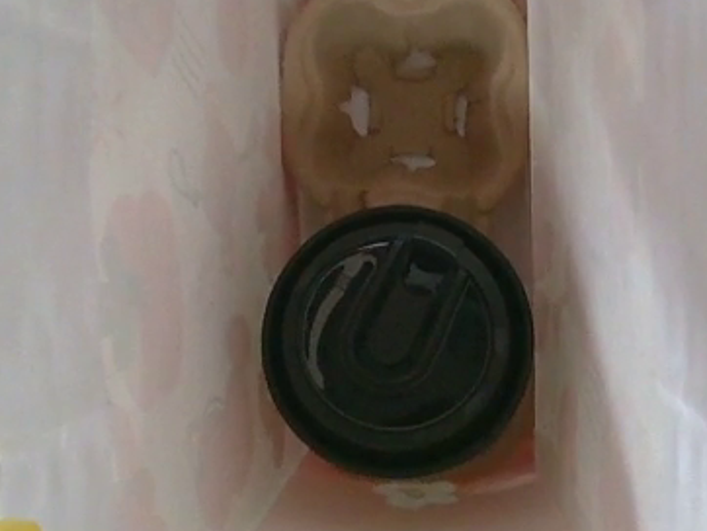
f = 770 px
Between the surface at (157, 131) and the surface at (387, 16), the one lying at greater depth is the surface at (387, 16).
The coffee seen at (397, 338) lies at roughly 238 millimetres from the camera.
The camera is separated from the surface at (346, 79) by 357 millimetres.
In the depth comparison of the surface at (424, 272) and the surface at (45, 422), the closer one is the surface at (45, 422).
